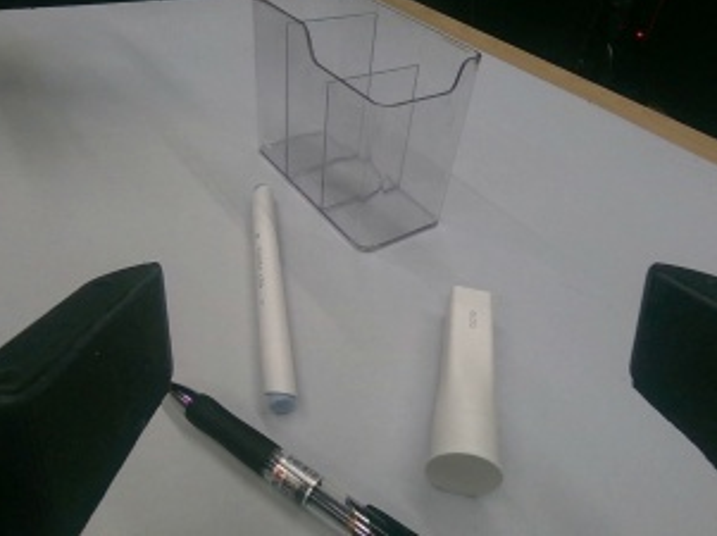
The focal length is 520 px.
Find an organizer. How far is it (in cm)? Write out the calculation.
Position in the image: (351, 36)
Opposite edges: (319, 211), (374, 1)
Size in pixels = sqrt((374 - 319)^2 + (211 - 1)^2) = 217 px
True size ≈ 12.4 cm
Depth = focal length * true size / size in pixels = 520 * 12.4 / 217 = 29.7 cm
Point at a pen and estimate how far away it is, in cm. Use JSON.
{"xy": [294, 480], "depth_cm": 17.5}
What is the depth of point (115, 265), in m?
0.26
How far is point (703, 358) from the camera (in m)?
0.08
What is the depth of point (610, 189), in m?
0.36
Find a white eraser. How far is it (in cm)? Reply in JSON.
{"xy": [463, 465], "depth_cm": 17.4}
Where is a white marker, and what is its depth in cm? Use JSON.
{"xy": [272, 327], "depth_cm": 22.4}
